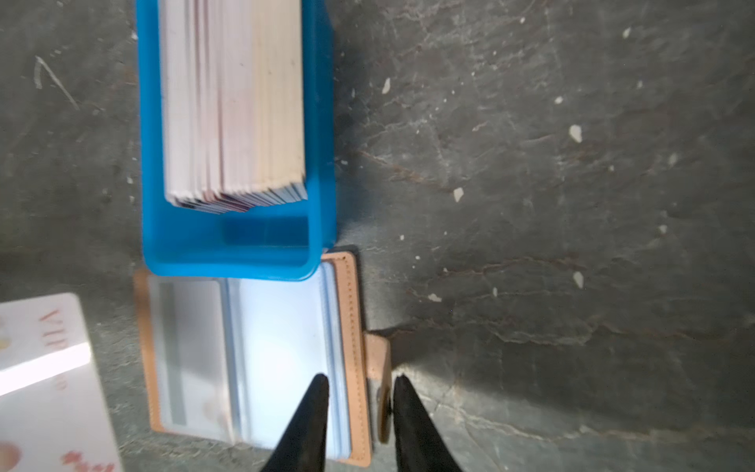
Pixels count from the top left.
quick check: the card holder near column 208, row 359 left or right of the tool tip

left

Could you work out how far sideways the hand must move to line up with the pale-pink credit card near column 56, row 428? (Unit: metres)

left by 0.125 m

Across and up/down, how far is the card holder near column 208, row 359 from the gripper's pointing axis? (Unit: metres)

left by 0.098 m and down by 0.050 m

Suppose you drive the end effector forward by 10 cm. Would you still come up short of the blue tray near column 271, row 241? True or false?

false

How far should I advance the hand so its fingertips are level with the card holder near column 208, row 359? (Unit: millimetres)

52 mm

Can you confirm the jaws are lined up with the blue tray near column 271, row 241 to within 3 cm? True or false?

false

